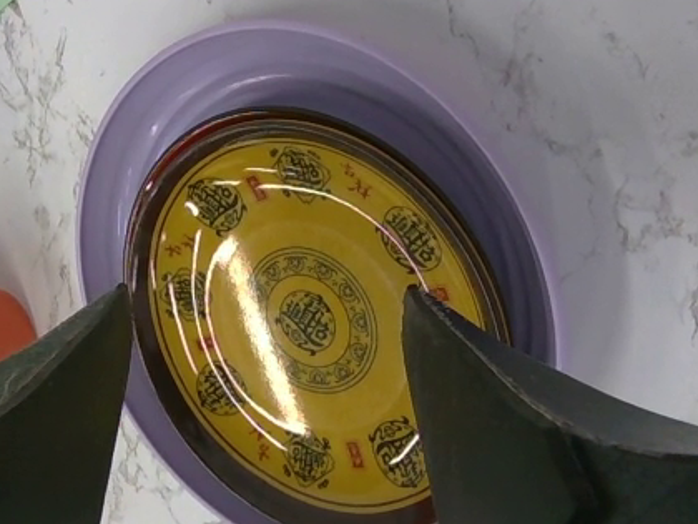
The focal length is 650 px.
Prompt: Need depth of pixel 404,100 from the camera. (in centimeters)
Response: 19.0 centimeters

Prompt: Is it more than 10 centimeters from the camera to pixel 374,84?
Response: yes

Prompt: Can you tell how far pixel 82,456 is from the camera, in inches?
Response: 4.2 inches

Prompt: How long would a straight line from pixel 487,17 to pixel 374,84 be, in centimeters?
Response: 3.8 centimeters

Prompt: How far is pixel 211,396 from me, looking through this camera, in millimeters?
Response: 264 millimeters

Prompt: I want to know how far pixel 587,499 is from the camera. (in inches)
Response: 2.6 inches

